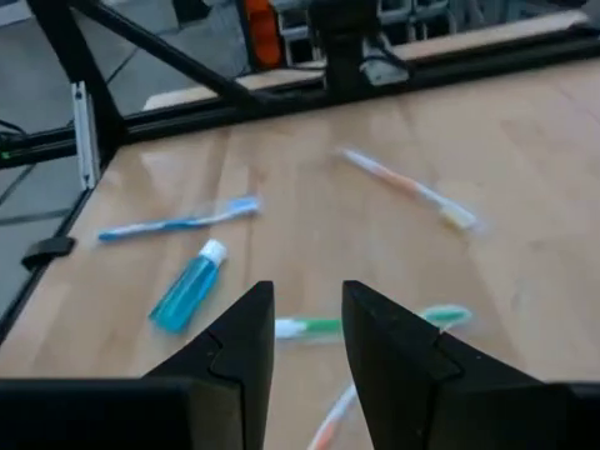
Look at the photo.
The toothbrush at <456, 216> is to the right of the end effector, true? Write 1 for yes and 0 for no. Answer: 1
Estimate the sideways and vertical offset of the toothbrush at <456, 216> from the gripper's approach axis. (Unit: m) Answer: The gripper should go 0.158 metres right and 0.063 metres down.
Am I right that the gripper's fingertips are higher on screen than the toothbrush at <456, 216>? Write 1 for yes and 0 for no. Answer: 0.
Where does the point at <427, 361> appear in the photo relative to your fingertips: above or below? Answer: In the photo, the point at <427, 361> is below the fingertips.
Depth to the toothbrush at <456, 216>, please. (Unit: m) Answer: Close to 0.361 metres.
